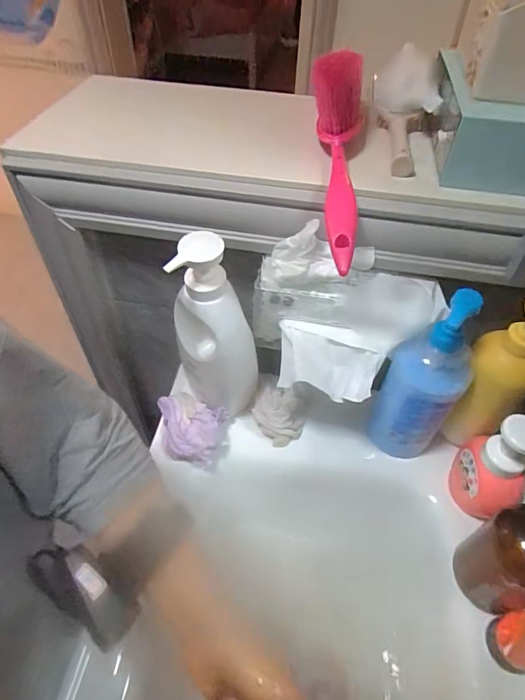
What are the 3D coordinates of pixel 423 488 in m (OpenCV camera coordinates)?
(0.207, 0.175, 0.574)

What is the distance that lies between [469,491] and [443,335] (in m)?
0.206

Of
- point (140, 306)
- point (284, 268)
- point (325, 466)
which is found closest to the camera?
point (284, 268)

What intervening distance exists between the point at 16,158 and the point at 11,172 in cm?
1.9

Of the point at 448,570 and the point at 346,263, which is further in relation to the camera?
the point at 448,570

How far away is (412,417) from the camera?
0.536 m

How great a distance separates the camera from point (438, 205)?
475 mm

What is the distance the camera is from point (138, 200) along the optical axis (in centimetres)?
52.1

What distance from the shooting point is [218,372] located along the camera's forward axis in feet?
1.805

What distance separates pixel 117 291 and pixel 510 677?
0.675 m

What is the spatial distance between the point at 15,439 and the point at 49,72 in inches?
81.41

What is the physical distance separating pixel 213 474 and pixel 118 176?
1.314 feet

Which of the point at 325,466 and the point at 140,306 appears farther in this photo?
the point at 140,306

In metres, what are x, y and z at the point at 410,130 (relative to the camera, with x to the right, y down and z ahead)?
(0.199, -0.294, 0.566)

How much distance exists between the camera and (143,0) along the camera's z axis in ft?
7.293

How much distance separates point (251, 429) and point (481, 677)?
365mm

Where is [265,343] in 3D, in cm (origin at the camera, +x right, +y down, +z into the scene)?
(0.4, -1.1, 58.6)

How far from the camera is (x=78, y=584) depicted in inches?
13.25

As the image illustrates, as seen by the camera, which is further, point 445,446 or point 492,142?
point 445,446

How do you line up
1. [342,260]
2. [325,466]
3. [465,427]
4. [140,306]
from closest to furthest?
1. [342,260]
2. [465,427]
3. [325,466]
4. [140,306]

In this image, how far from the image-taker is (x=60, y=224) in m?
0.568

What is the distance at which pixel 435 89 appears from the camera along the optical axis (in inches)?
20.93

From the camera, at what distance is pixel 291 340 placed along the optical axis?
536 millimetres
